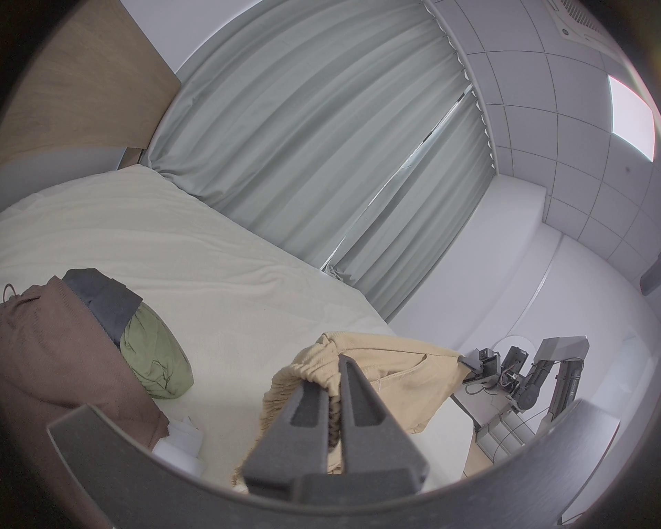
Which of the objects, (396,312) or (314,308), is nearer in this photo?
(314,308)

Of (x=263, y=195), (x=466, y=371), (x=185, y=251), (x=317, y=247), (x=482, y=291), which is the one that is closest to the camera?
(x=466, y=371)

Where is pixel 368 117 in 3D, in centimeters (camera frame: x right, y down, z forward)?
(25.6, -99.4, 97.6)

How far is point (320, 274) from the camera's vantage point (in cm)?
135.4

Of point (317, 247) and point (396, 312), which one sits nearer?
point (317, 247)

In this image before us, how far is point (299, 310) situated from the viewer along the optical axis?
26.05 inches

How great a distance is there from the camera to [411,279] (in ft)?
6.599

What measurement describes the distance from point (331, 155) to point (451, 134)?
128.4cm

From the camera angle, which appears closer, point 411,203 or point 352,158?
point 352,158

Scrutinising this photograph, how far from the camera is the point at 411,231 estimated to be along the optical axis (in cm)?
166.8

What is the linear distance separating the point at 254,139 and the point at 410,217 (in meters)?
1.379

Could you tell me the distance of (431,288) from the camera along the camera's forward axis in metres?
2.068

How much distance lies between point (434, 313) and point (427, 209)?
1239 mm

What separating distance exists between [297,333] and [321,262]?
93.8 centimetres

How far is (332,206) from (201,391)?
3.980 feet

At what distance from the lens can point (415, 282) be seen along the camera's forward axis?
6.775 feet

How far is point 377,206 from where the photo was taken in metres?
1.369

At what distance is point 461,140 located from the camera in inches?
52.14

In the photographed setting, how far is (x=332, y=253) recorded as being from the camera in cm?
145.4

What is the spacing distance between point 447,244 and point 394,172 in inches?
52.15

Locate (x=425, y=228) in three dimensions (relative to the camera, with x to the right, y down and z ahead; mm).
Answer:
(1004, -384, 1735)

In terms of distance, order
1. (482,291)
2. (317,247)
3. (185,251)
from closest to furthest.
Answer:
(185,251), (317,247), (482,291)

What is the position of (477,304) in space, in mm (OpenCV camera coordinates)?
(1726, 464, 1701)
